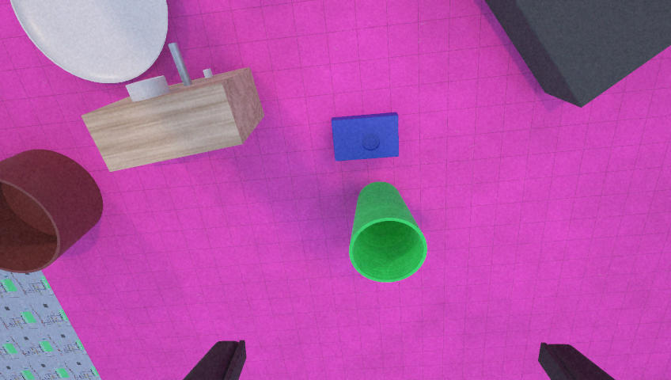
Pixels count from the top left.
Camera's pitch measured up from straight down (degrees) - 26°
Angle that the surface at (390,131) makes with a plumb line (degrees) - 90°
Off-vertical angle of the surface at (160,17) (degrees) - 68°
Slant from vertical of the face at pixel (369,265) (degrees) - 6°
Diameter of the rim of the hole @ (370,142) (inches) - 0.7 inches
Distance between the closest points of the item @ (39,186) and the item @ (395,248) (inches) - 11.0 inches
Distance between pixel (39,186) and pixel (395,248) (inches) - 13.7 inches
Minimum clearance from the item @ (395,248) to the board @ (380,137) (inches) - 1.2 inches
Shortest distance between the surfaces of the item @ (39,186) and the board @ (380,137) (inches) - 10.6 inches
